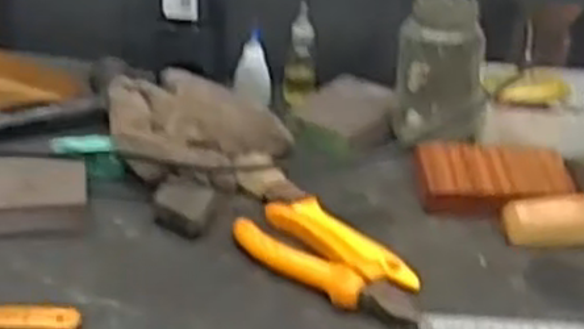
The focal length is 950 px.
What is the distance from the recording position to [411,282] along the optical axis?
686 millimetres

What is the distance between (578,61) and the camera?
884 millimetres

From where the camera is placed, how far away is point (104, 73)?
0.89 metres

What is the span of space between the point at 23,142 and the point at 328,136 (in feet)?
0.87

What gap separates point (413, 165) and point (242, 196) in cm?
14.7

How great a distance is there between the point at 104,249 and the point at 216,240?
0.08m

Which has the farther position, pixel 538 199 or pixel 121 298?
pixel 538 199

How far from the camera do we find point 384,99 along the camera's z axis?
2.882ft

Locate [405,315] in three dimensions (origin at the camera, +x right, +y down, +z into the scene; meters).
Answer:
(0.076, 0.100, 0.654)

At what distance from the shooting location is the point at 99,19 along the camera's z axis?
0.90 meters

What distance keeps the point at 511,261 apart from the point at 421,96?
17.1cm

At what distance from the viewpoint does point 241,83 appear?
0.89 meters

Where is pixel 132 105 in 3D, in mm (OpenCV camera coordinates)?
(-136, -50, 804)

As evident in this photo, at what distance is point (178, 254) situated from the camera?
71.1 centimetres

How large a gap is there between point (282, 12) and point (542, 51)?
0.785 ft

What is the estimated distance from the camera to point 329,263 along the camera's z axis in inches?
26.91

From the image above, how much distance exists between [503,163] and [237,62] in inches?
10.53

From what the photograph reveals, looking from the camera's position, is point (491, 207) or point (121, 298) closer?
point (121, 298)

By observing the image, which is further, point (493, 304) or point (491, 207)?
point (491, 207)

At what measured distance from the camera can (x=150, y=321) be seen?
644mm

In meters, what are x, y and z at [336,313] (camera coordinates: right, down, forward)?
(0.030, 0.101, 0.666)
